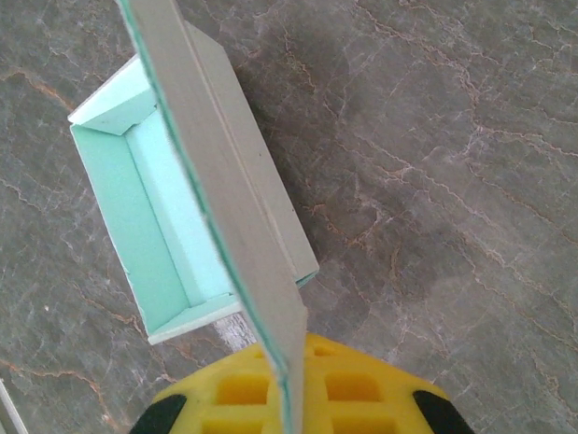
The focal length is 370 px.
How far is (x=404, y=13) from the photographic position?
0.21 meters

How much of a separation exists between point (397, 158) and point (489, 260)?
0.259 feet

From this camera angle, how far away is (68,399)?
28.9cm

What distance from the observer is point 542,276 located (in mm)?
199

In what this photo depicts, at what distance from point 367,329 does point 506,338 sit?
0.08 m

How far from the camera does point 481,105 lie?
203mm

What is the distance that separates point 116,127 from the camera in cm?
24.4

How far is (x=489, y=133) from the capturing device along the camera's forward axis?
20.3 centimetres

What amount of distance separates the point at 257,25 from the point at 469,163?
159 mm

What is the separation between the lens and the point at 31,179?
0.29 meters

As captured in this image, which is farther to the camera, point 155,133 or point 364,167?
point 155,133

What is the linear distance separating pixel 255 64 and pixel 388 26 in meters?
0.09

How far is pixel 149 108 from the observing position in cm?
24.0

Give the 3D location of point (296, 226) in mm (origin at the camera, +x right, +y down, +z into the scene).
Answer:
(4, 5, 214)

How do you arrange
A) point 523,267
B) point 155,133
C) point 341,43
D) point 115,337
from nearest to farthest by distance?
point 523,267 → point 341,43 → point 155,133 → point 115,337

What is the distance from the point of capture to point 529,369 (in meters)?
0.20

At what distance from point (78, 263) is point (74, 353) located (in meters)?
0.07

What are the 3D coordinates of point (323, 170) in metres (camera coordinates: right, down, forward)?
(0.022, -0.029, 0.229)

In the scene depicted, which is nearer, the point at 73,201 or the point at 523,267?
the point at 523,267

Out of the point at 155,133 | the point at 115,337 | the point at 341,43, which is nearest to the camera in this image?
the point at 341,43

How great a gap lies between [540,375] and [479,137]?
0.14m

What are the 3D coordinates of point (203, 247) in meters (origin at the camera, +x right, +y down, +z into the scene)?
(-0.057, 0.020, 0.242)

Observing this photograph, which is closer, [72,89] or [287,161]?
[287,161]
